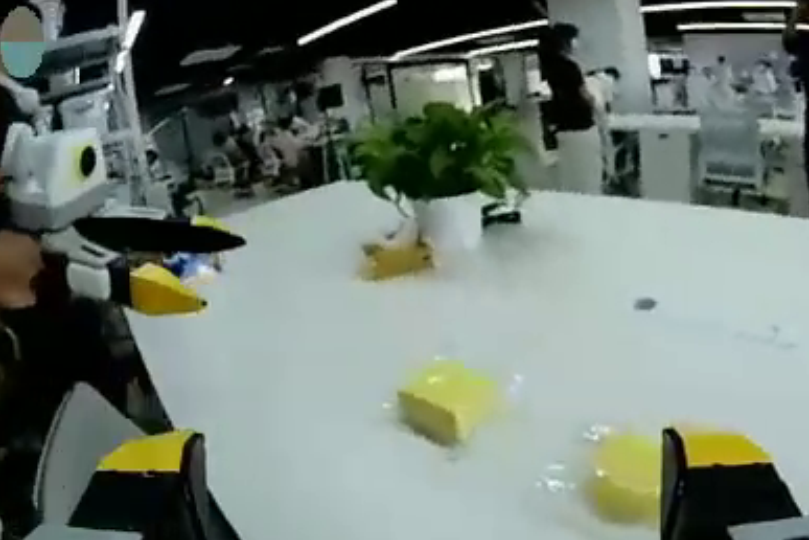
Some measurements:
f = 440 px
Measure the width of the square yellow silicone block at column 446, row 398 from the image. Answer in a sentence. Side to side, the width of the square yellow silicone block at column 446, row 398 is about 88 millimetres.
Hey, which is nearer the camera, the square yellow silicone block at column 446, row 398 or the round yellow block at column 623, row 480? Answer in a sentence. Depth-wise, of the square yellow silicone block at column 446, row 398 and the round yellow block at column 623, row 480, the nearer is the round yellow block.
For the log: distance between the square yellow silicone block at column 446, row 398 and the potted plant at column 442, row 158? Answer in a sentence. As the crow flies, the square yellow silicone block at column 446, row 398 to the potted plant at column 442, row 158 is 490 millimetres.
